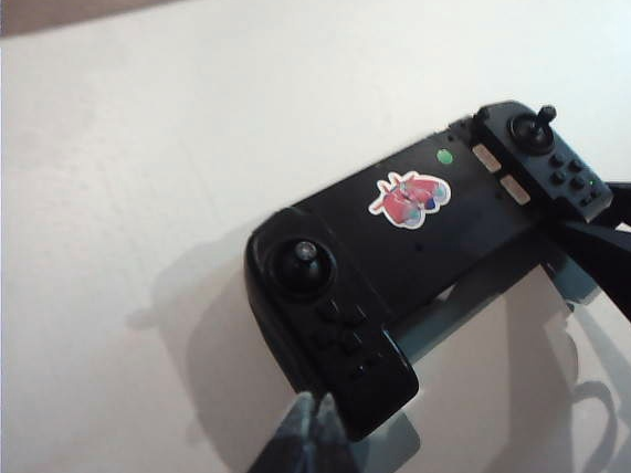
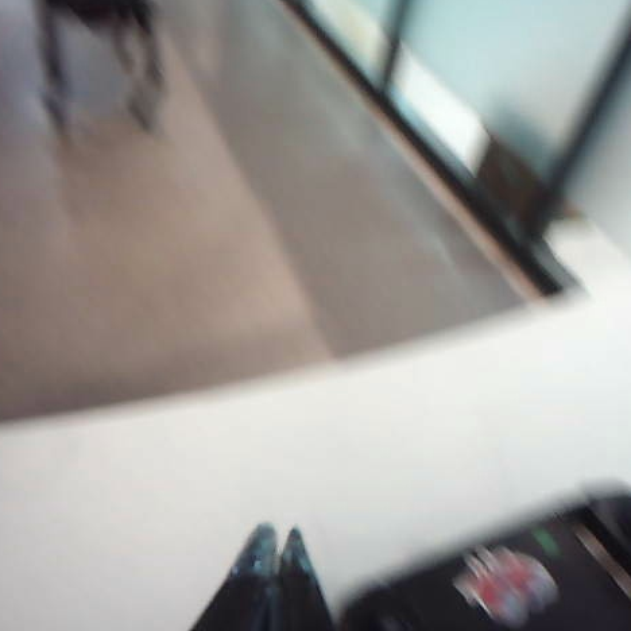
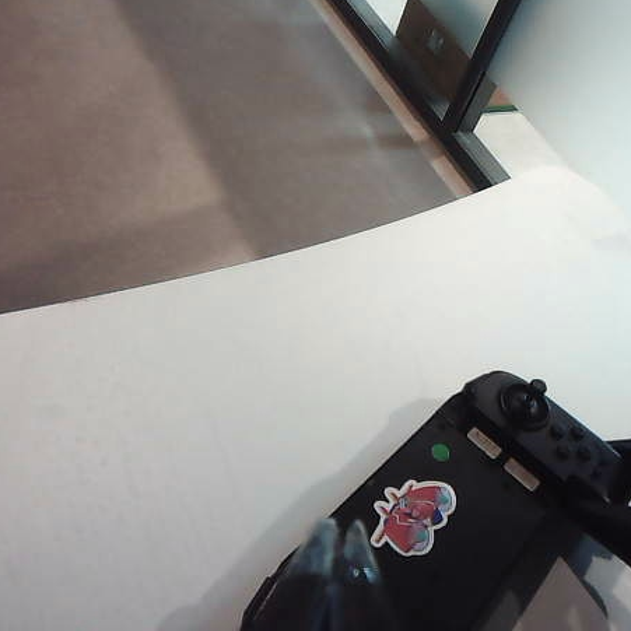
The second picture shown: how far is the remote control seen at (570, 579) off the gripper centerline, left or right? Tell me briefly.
Roughly 13.3cm to the right.
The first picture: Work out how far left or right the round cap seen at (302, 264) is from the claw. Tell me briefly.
For the round cap seen at (302, 264): 1.9cm to the left.
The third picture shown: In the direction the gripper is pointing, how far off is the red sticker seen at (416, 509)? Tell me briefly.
16.2cm forward.
